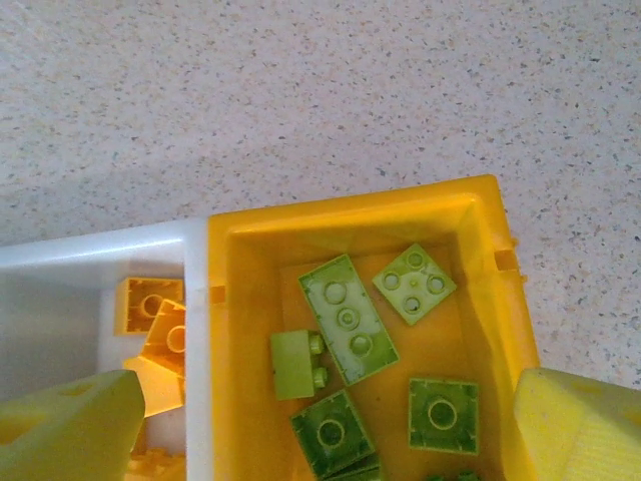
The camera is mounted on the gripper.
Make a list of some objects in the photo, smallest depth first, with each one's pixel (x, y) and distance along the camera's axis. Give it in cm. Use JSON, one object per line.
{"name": "yellow plastic bin", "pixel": [482, 334], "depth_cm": 16.7}
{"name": "green toy brick", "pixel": [444, 415], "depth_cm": 18.6}
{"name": "green toy brick", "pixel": [297, 373], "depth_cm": 18.9}
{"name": "green toy brick", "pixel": [332, 434], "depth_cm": 19.0}
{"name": "orange toy brick", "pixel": [163, 345], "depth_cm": 19.6}
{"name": "orange toy brick", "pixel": [162, 389], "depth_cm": 19.9}
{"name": "green toy brick", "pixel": [353, 331], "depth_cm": 20.4}
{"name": "green toy brick", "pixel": [414, 284], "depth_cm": 20.4}
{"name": "white plastic bin", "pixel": [57, 308], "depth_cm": 22.1}
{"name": "orange toy brick", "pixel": [138, 300], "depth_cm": 22.2}

